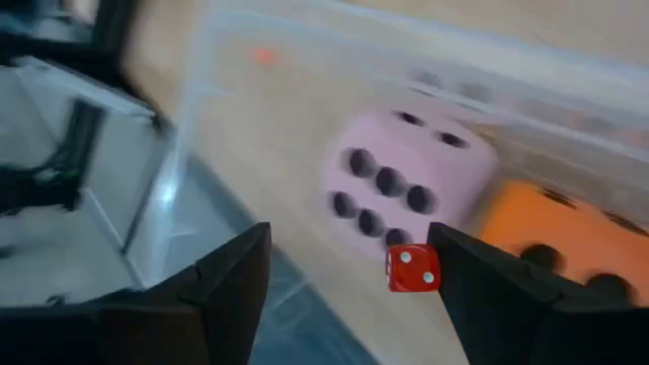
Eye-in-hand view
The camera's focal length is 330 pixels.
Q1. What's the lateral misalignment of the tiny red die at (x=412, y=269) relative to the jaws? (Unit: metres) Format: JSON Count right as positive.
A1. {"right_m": 0.015}

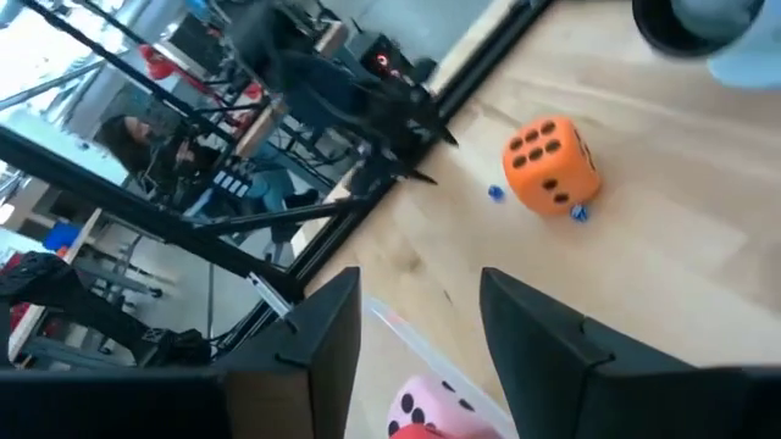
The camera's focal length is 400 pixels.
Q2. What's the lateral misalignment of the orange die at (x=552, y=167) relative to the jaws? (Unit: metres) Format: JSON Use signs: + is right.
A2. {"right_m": 0.158}

